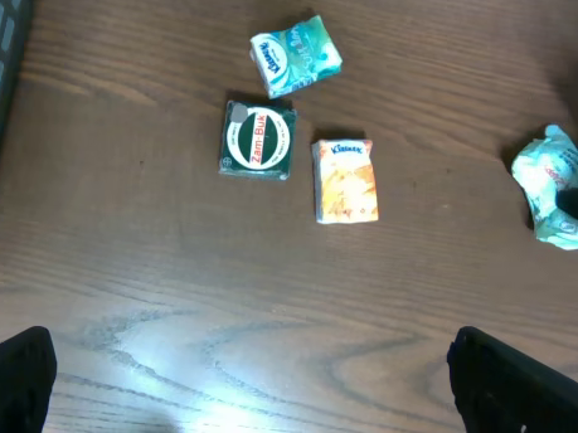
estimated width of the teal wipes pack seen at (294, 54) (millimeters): 68
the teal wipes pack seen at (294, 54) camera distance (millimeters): 357
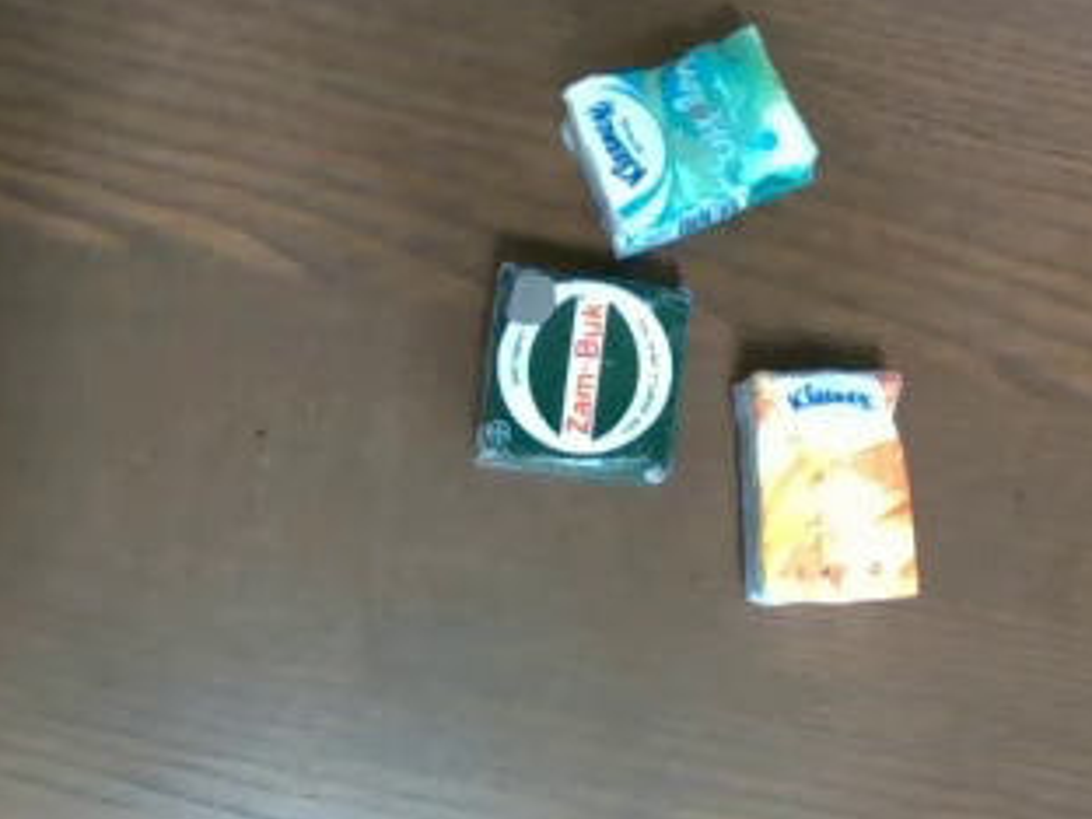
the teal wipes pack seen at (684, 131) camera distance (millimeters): 357
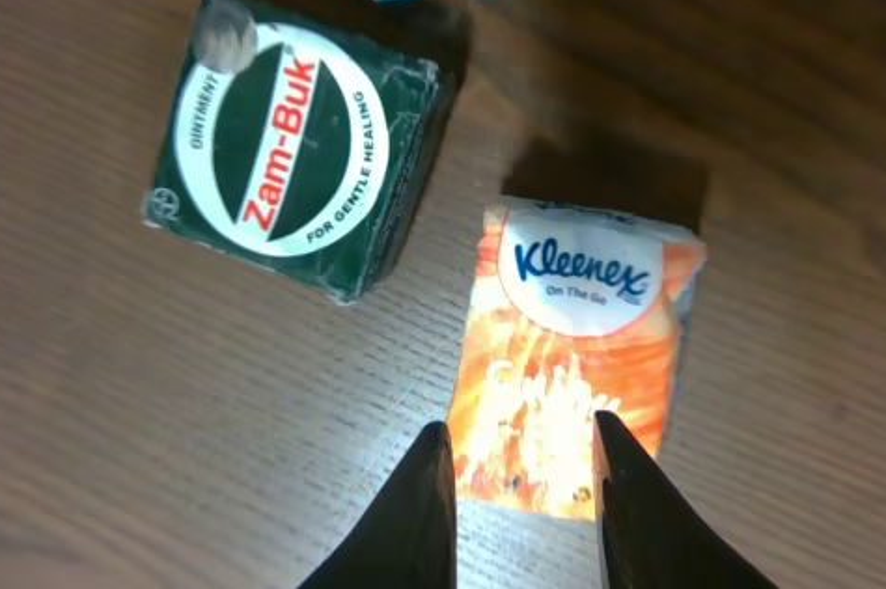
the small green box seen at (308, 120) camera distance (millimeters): 145
